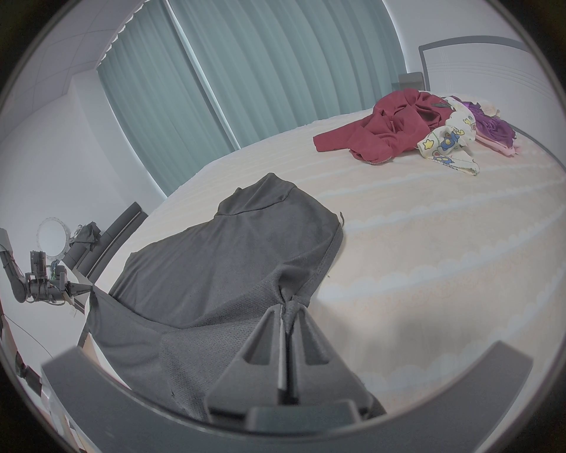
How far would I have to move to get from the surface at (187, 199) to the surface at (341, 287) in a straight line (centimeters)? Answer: 69.6 centimeters
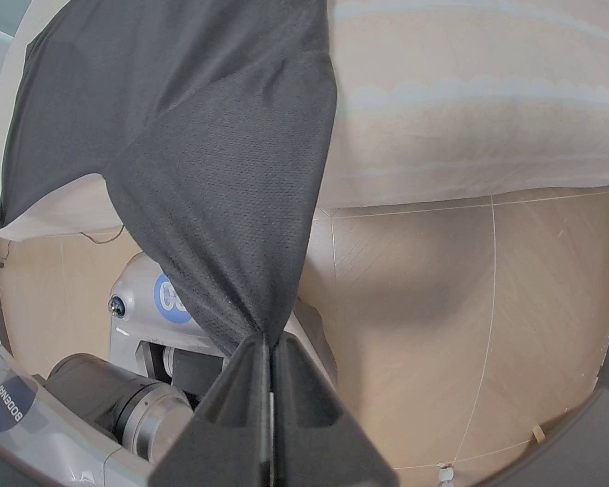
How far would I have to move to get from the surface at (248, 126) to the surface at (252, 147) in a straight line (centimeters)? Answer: 1.6 centimeters
